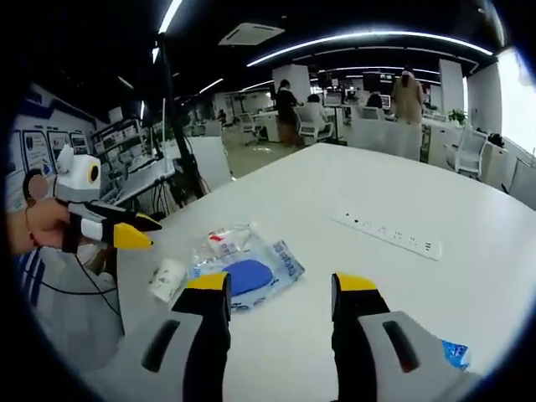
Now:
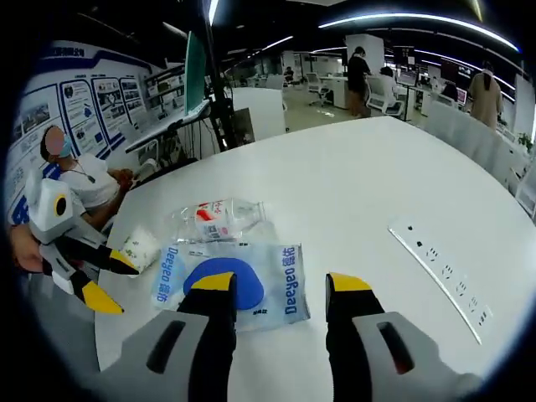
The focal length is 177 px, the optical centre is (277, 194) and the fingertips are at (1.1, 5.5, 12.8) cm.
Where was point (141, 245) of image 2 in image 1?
[171, 272]
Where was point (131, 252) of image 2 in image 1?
[164, 279]
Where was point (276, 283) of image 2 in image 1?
[277, 263]
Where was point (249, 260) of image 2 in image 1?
[254, 257]
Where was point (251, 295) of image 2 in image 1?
[264, 276]
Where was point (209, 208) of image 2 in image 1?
[217, 233]
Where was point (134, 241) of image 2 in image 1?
[164, 270]
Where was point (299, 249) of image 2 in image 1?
[283, 242]
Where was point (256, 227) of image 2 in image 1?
[250, 239]
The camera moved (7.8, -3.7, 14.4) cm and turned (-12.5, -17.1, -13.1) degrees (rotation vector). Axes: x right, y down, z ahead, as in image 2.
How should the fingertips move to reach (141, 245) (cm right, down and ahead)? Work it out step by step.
In image 1: (171, 272)
Lens distortion: too large to triangulate
Estimated depth ≈ 20.4 cm
Right of the camera ≈ -21.0 cm
Down from the camera ≈ 7.9 cm
From the fingertips = (right, down, depth) - fingertips = (-21.0, 7.9, 20.4) - (1.1, 5.5, 12.8) = (-22.1, 2.4, 7.6) cm
Between the fingers? no
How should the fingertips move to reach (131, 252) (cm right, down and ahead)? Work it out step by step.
In image 1: (164, 279)
Lens distortion: too large to triangulate
Estimated depth ≈ 19.3 cm
Right of the camera ≈ -22.8 cm
Down from the camera ≈ 9.0 cm
From the fingertips = (right, down, depth) - fingertips = (-22.8, 9.0, 19.3) - (1.1, 5.5, 12.8) = (-23.9, 3.5, 6.5) cm
Between the fingers? no
